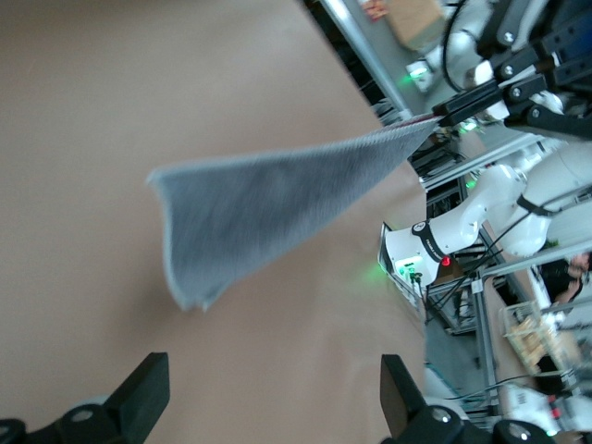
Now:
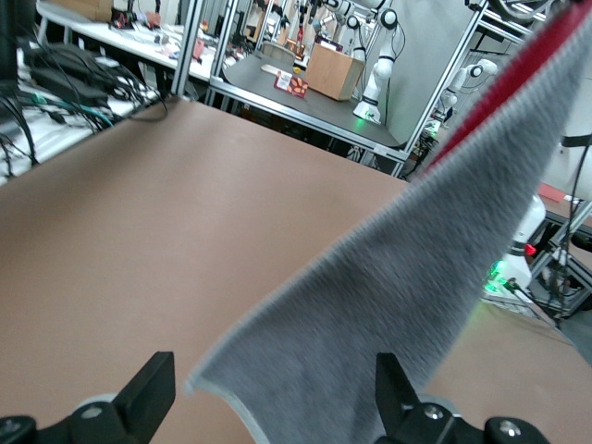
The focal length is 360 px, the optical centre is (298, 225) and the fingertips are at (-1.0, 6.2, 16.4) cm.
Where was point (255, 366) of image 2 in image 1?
[188, 194]
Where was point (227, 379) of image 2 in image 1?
[170, 192]
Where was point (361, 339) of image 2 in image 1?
[247, 213]
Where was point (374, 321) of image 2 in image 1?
[259, 206]
